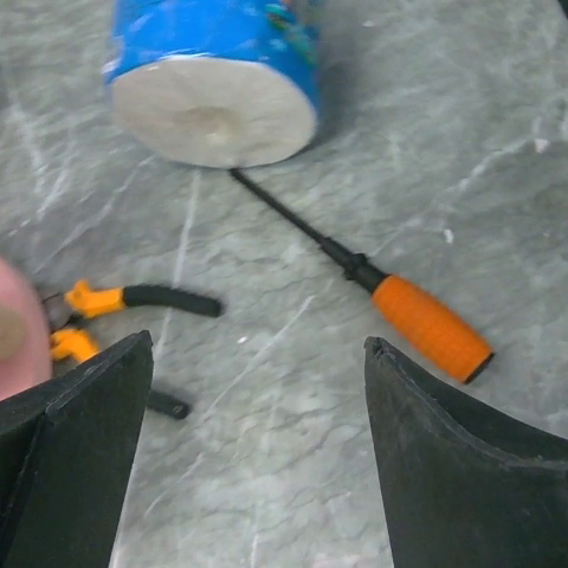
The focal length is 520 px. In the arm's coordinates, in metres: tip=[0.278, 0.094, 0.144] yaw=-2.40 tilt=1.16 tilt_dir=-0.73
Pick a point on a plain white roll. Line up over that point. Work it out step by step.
Plain white roll: at (218, 111)
Going straight down, the gripper lands at: (325, 384)
Offset right in the image ≈ -0.040 m
Offset up in the image ≈ 0.132 m
Image right, in the arm's axes = (cos(yaw), sin(yaw)) = (cos(-2.40), sin(-2.40)) = (-0.737, -0.675)
Image up, in the arm's axes = (-sin(yaw), cos(yaw)) = (0.675, -0.737)
Move = offset right * image right + offset up * image up = -0.040 * (-0.737, -0.675) + 0.132 * (0.675, -0.737) = (0.119, -0.070) m
New position = tip + move = (0.278, 0.094) + (0.119, -0.070) = (0.397, 0.024) m
Length of the move = sqrt(0.119^2 + (-0.070)^2) = 0.138 m
Lined up before the move (within 0.02 m)? 0.138 >= 0.02, so no
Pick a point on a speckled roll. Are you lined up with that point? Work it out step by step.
Speckled roll: at (211, 68)
Going straight down, the gripper lands at: (325, 384)
Offset right in the image ≈ -0.032 m
Offset up in the image ≈ 0.131 m
Image right, in the arm's axes = (cos(yaw), sin(yaw)) = (cos(-2.40), sin(-2.40)) = (-0.737, -0.675)
Image up, in the arm's axes = (-sin(yaw), cos(yaw)) = (0.675, -0.737)
Move = offset right * image right + offset up * image up = -0.032 * (-0.737, -0.675) + 0.131 * (0.675, -0.737) = (0.112, -0.075) m
New position = tip + move = (0.278, 0.094) + (0.112, -0.075) = (0.390, 0.019) m
Length of the move = sqrt(0.112^2 + (-0.075)^2) = 0.135 m
Lined up (within 0.02 m)? 0.135 >= 0.02, so no
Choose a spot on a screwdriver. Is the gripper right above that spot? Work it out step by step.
Screwdriver: at (447, 342)
Going straight down, the gripper lands at: (325, 384)
Offset right in the image ≈ 0.064 m
Offset up in the image ≈ 0.016 m
Image right, in the arm's axes = (cos(yaw), sin(yaw)) = (cos(-2.40), sin(-2.40)) = (-0.737, -0.675)
Image up, in the arm's axes = (-sin(yaw), cos(yaw)) = (0.675, -0.737)
Move = offset right * image right + offset up * image up = 0.064 * (-0.737, -0.675) + 0.016 * (0.675, -0.737) = (-0.036, -0.055) m
New position = tip + move = (0.278, 0.094) + (-0.036, -0.055) = (0.242, 0.039) m
Length of the move = sqrt((-0.036)^2 + (-0.055)^2) = 0.066 m
Lined up (within 0.02 m)? 0.066 >= 0.02, so no
